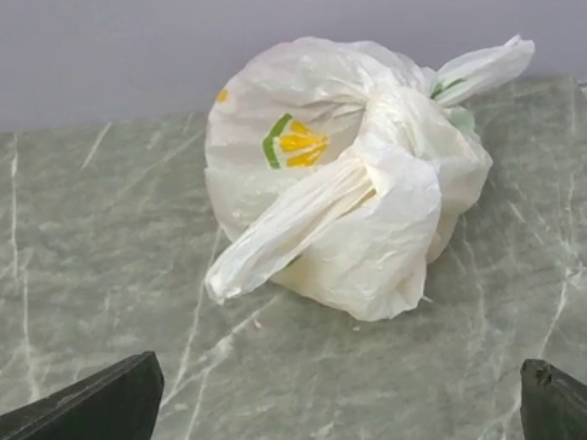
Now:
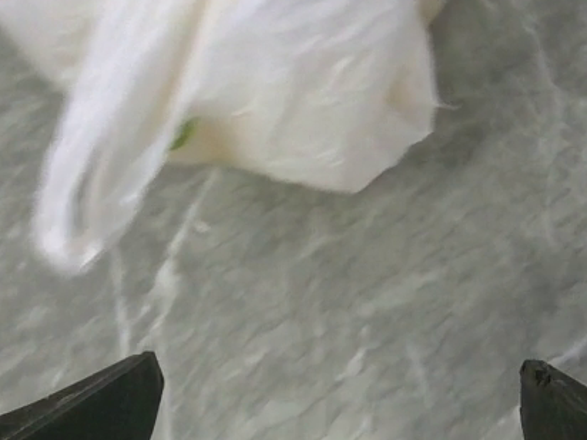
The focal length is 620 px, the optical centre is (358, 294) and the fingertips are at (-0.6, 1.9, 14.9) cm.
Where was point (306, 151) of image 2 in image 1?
[357, 287]
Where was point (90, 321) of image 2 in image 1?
[162, 354]
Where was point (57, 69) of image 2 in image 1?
[232, 209]
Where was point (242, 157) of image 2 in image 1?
[313, 285]
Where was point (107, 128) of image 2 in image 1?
[270, 239]
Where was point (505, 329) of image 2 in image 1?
[420, 436]
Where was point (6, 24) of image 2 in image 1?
[212, 179]
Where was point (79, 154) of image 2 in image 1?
[252, 246]
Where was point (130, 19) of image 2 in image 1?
[300, 200]
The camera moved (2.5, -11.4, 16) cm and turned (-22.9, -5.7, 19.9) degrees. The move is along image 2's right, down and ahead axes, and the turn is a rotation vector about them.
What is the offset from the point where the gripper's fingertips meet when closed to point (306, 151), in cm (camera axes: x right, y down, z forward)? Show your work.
Same point in image 1: (357, 287)
Lens distortion: small
Corrected for the turn = (357, 287) rotated by (22.9, 5.7, -19.9) degrees = (373, 18)
Disparity in y = 18 - 151 = -133 px
Pixels from centre = 18 - 294 = -276 px
Depth = (focal length * move down - pixels from centre * move ahead) / disparity = (620 * (-11.4) - (-276) * 16) / (-133) = (-7068 - (-4416)) / (-133) = -2652 / (-133) = 19.9 cm
Right of the camera = (x - centre x) * depth / focal length = (306 - 358) * 19.9 / 620 = -1.7 cm
Down from the camera = (y - centre y) * depth / focal length = (151 - 294) * 19.9 / 620 = -4.6 cm
From the fingertips = (right, down, depth) - fingertips = (-1.7, -4.6, 19.9) - (-0.6, 1.9, 14.9) = (-1.1, -6.5, 5.0) cm
Between the fingers? no
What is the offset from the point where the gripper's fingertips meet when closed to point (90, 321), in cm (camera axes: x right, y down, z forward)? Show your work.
Same point in image 1: (162, 354)
Lens distortion: small
Corrected for the turn = (162, 354) rotated by (22.9, 5.7, -19.9) degrees = (213, 161)
Disparity in y = 161 - 321 = -160 px
Pixels from centre = 161 - 294 = -133 px
Depth = (focal length * move down - pixels from centre * move ahead) / disparity = (620 * (-11.4) - (-133) * 16) / (-160) = (-7068 - (-2128)) / (-160) = -4940 / (-160) = 30.9 cm
Right of the camera ≈ -13.5 cm
Down from the camera ≈ 1.3 cm
From the fingertips = (right, down, depth) - fingertips = (-13.5, 1.3, 30.9) - (-0.6, 1.9, 14.9) = (-12.9, -0.6, 16.0) cm
Between the fingers? no
